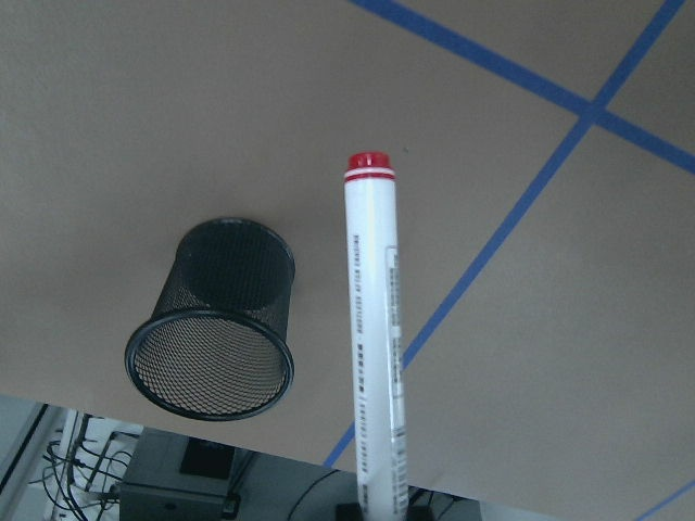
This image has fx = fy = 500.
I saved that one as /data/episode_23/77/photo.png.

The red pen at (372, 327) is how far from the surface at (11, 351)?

38.7 cm

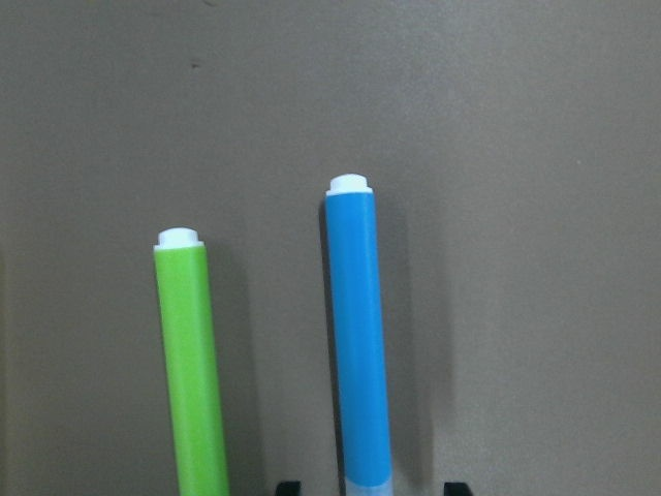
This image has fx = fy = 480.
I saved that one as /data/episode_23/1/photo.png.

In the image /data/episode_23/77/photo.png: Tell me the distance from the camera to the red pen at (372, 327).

13.1 cm

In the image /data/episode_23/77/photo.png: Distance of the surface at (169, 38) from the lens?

26.9 cm

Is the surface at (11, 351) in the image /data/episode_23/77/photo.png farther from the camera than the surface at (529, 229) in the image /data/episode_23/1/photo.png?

yes

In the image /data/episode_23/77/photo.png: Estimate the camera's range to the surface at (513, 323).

40.2 cm

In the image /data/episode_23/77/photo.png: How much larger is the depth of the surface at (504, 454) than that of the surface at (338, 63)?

22.9 cm

